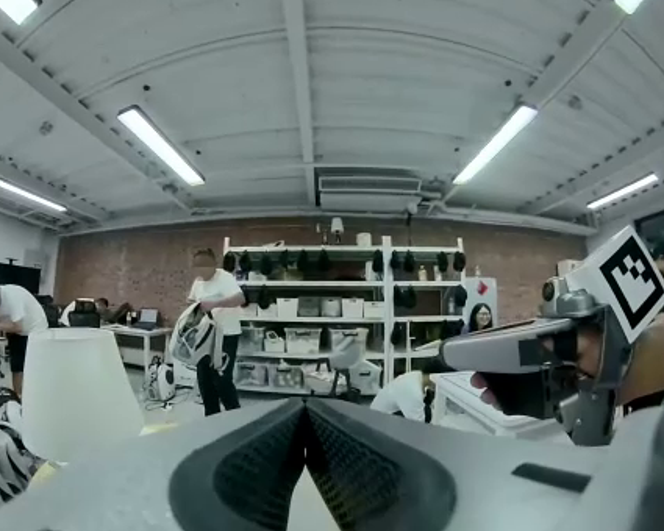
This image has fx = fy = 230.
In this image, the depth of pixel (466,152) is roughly 2.60 meters.
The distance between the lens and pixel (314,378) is 2.12 meters.
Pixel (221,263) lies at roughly 3.48 meters from the camera.
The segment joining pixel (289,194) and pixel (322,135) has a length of 1.45 meters.
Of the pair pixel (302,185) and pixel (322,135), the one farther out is pixel (302,185).
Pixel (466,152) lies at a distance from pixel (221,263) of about 3.76 meters.
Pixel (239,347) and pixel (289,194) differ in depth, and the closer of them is pixel (239,347).
